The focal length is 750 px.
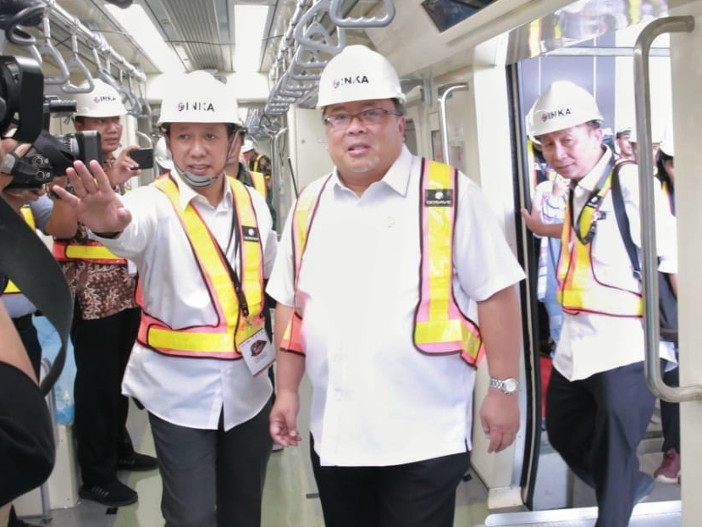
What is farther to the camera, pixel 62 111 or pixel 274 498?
pixel 274 498

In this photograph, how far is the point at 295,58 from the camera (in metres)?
4.28

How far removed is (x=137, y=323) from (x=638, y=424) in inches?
108

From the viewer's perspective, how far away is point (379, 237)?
7.43 ft

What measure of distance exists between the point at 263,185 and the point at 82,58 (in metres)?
4.10

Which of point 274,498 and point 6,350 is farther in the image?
point 274,498

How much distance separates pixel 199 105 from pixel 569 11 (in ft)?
4.33

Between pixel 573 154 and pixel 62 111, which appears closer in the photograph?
pixel 62 111

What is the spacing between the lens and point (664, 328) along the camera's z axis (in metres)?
3.90

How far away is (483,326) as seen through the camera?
2301 millimetres

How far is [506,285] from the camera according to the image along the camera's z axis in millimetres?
2246

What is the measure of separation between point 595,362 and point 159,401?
1686 mm

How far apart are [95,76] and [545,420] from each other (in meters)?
5.98

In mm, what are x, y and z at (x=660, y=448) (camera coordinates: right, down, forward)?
(2032, 1217, 4781)

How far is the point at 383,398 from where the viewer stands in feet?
7.22

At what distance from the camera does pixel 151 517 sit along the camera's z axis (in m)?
3.96

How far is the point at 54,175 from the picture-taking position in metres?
1.68

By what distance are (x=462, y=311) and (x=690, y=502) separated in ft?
2.68

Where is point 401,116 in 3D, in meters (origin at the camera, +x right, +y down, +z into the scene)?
(0.16, -0.47, 2.40)

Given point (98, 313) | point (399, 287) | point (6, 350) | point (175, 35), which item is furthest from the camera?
point (175, 35)

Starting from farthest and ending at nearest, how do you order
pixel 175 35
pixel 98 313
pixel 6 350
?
pixel 175 35, pixel 98 313, pixel 6 350

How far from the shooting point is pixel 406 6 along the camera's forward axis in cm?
333

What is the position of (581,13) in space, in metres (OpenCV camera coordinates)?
(0.69, -0.74, 2.20)
